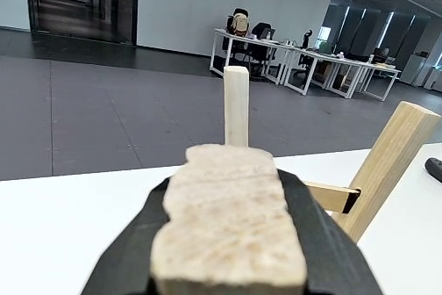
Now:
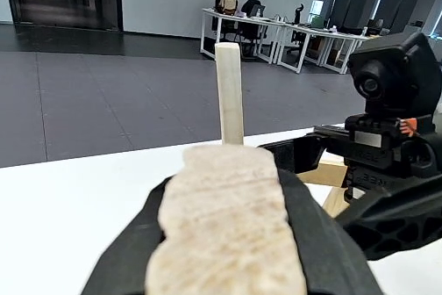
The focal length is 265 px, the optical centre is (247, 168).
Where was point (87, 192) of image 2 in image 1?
[101, 209]
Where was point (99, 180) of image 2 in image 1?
[114, 196]
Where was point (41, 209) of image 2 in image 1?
[55, 224]
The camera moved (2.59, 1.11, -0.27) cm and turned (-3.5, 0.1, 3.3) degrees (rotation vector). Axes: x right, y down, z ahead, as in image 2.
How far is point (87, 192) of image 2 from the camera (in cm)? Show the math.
Match in image 1: (101, 209)
Lens distortion: small
Without the rotation = (101, 209) rotated by (3.5, -0.1, -3.3) degrees = (104, 201)
Disparity in x = 104 − 87 = 17 px
Pixels from centre = 104 − 247 = -143 px
Depth = (focal length × move right − pixels from centre × move ahead) / disparity = (265 × 2.59 − (-143) × (-0.27)) / 17 = (686.35 − 38.61) / 17 = 647.74 / 17 = 38.1 cm
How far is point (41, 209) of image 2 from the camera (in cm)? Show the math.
Match in image 1: (55, 224)
Lens distortion: small
Without the rotation = (55, 224) rotated by (3.5, -0.1, -3.3) degrees = (60, 218)
Disparity in x = 60 − 41 = 19 px
Pixels from centre = 60 − 247 = -187 px
Depth = (focal length × move right − pixels from centre × move ahead) / disparity = (265 × 2.59 − (-187) × (-0.27)) / 19 = (686.35 − 50.49) / 19 = 635.86 / 19 = 33.5 cm
